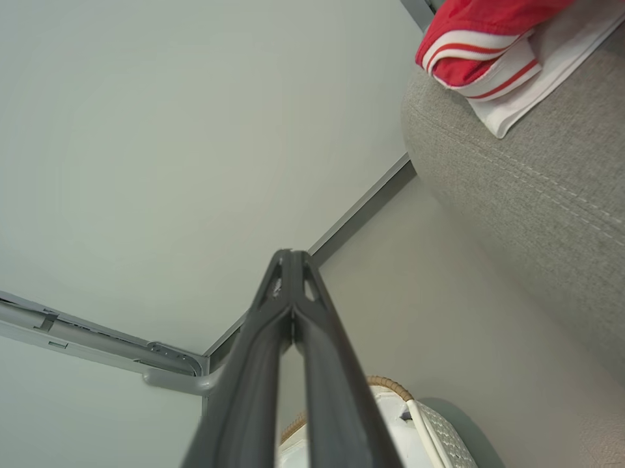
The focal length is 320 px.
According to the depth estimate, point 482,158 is 25.0 cm from the camera.
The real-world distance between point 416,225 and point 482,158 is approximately 45.8 cm.
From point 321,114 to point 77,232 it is 56.1 cm.
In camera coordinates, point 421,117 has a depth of 32.4 cm.
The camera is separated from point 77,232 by 62.4 cm.
